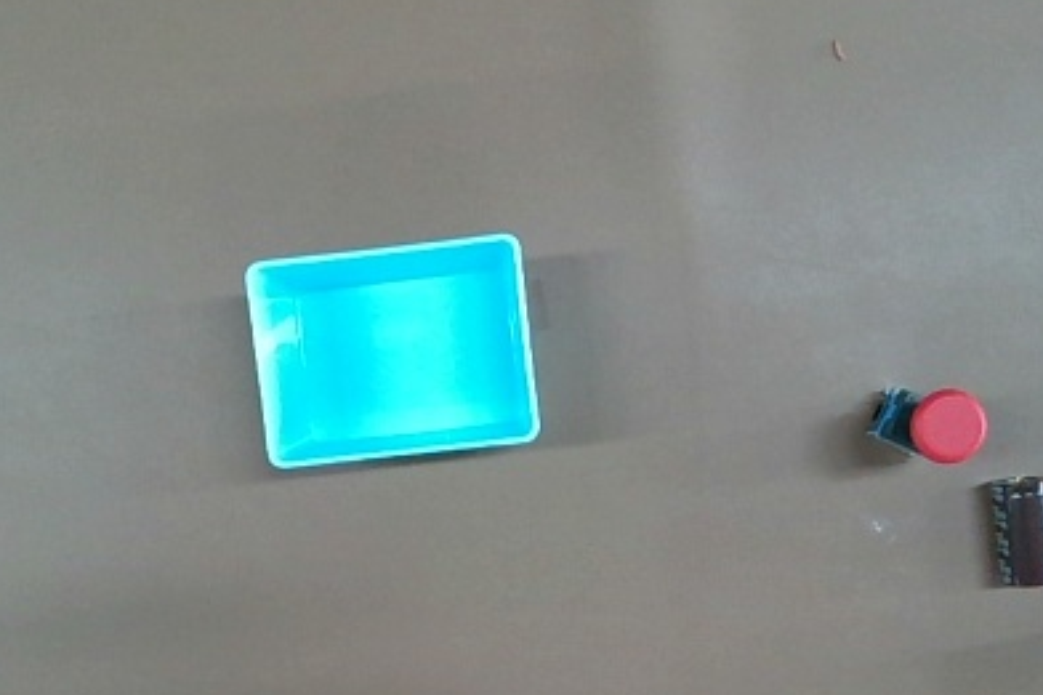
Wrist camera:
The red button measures 1.5 inches across.
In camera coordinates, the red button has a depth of 20.6 inches.
